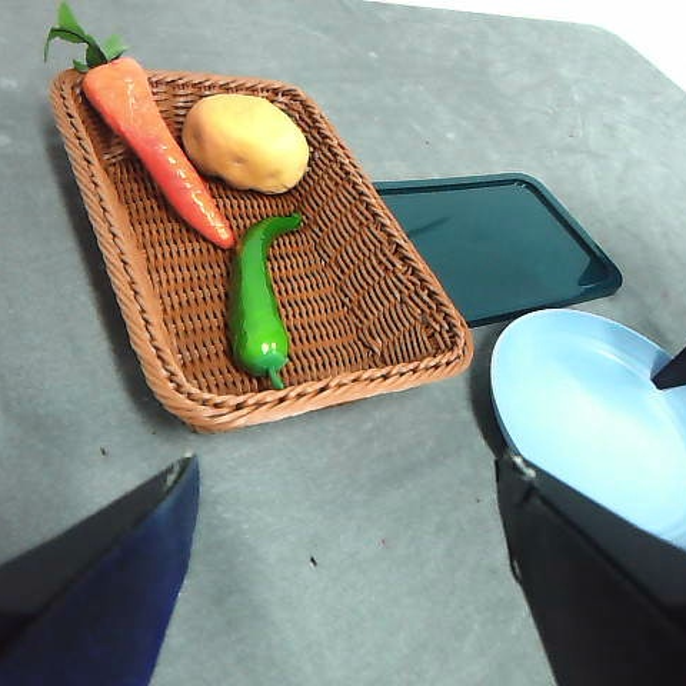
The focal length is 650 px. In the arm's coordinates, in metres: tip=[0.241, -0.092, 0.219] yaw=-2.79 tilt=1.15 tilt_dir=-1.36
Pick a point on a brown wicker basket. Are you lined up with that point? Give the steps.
Brown wicker basket: pixel (190, 408)
Where the gripper would land if lowered vertically: below the picture
Offset right in the picture ≈ -0.036 m
Offset up in the picture ≈ 0.113 m
Picture right, in the arm's axes = (cos(yaw), sin(yaw)) = (cos(-2.79), sin(-2.79)) = (-0.939, -0.344)
Picture up, in the arm's axes = (-sin(yaw), cos(yaw)) = (0.344, -0.939)
Move = offset right * picture right + offset up * picture up = -0.036 * (-0.939, -0.344) + 0.113 * (0.344, -0.939) = (0.073, -0.094) m
Target = tip + move = (0.241, -0.092) + (0.073, -0.094) = (0.314, -0.186) m
Length of the move = sqrt(0.073^2 + (-0.094)^2) = 0.119 m
Lined up (within 0.02 m)? 0.119 >= 0.02, so no
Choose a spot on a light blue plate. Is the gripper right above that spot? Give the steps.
Light blue plate: pixel (619, 430)
Where the gripper would land if lowered vertically: below the picture
Offset right in the picture ≈ 0.263 m
Offset up in the picture ≈ 0.208 m
Picture right, in the arm's axes = (cos(yaw), sin(yaw)) = (cos(-2.79), sin(-2.79)) = (-0.939, -0.344)
Picture up, in the arm's axes = (-sin(yaw), cos(yaw)) = (0.344, -0.939)
Move = offset right * picture right + offset up * picture up = 0.263 * (-0.939, -0.344) + 0.208 * (0.344, -0.939) = (-0.175, -0.286) m
Target = tip + move = (0.241, -0.092) + (-0.175, -0.286) = (0.066, -0.378) m
Length of the move = sqrt((-0.175)^2 + (-0.286)^2) = 0.335 m
Lined up (within 0.02 m)? 0.335 >= 0.02, so no
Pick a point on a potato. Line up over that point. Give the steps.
Potato: pixel (247, 140)
Where the gripper would land if lowered vertically: below the picture
Offset right in the picture ≈ -0.035 m
Offset up in the picture ≈ 0.335 m
Picture right, in the arm's axes = (cos(yaw), sin(yaw)) = (cos(-2.79), sin(-2.79)) = (-0.939, -0.344)
Picture up, in the arm's axes = (-sin(yaw), cos(yaw)) = (0.344, -0.939)
Move = offset right * picture right + offset up * picture up = -0.035 * (-0.939, -0.344) + 0.335 * (0.344, -0.939) = (0.148, -0.303) m
Target = tip + move = (0.241, -0.092) + (0.148, -0.303) = (0.389, -0.395) m
Length of the move = sqrt(0.148^2 + (-0.303)^2) = 0.337 m
Lined up already (within 0.02 m)? 0.337 >= 0.02, so no
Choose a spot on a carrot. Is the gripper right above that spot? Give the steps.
Carrot: pixel (156, 136)
Where the gripper would land if lowered vertically: below the picture
Offset right in the picture ≈ -0.091 m
Offset up in the picture ≈ 0.313 m
Picture right, in the arm's axes = (cos(yaw), sin(yaw)) = (cos(-2.79), sin(-2.79)) = (-0.939, -0.344)
Picture up, in the arm's axes = (-sin(yaw), cos(yaw)) = (0.344, -0.939)
Move = offset right * picture right + offset up * picture up = -0.091 * (-0.939, -0.344) + 0.313 * (0.344, -0.939) = (0.193, -0.263) m
Target = tip + move = (0.241, -0.092) + (0.193, -0.263) = (0.434, -0.355) m
Length of the move = sqrt(0.193^2 + (-0.263)^2) = 0.326 m
Lined up (within 0.02 m)? 0.326 >= 0.02, so no
